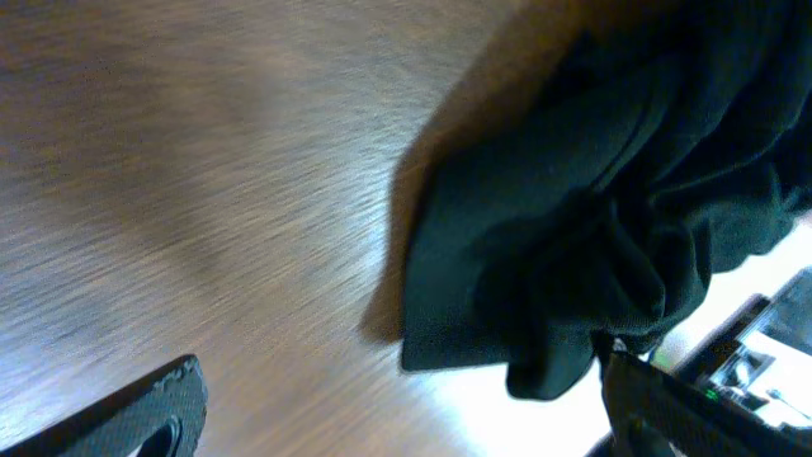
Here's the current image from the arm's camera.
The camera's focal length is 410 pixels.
Q1. The black garment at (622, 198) is to the right of the end effector, true? (Y/N)
A1. Y

Q2. Tool tip moves 0.04 meters along its heading. Still short of the black garment afterwards? (Y/N)
A2. Y

